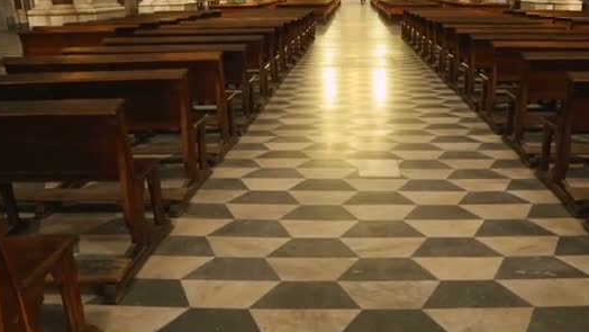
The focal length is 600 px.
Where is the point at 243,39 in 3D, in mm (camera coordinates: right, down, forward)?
(-627, -1547, 7418)

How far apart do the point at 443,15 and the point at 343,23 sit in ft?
38.7

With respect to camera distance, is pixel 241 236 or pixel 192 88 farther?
pixel 192 88

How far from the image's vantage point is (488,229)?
12.5ft

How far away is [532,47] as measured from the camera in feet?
20.0

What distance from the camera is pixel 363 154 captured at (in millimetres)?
5547

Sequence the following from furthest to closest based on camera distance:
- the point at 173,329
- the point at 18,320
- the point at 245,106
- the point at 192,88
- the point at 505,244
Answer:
1. the point at 245,106
2. the point at 192,88
3. the point at 505,244
4. the point at 173,329
5. the point at 18,320

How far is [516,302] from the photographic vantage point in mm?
2914

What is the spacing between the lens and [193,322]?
9.26ft

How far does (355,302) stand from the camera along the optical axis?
2.95 m

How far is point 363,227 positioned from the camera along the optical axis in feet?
12.7

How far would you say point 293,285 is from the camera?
124 inches

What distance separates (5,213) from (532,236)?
11.6 feet

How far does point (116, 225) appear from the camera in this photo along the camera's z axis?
4.01 metres

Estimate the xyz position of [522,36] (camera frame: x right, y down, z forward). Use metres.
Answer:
(2.75, -1.56, 7.19)

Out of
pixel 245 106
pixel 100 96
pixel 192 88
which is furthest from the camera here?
pixel 245 106

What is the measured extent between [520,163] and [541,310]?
2.58 metres

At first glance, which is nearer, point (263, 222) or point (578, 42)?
point (263, 222)

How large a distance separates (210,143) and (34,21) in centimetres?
682

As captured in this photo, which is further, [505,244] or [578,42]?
[578,42]

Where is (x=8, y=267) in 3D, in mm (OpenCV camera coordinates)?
(-973, 345, 2071)

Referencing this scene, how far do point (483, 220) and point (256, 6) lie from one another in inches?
650

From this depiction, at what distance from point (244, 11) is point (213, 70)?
36.9ft
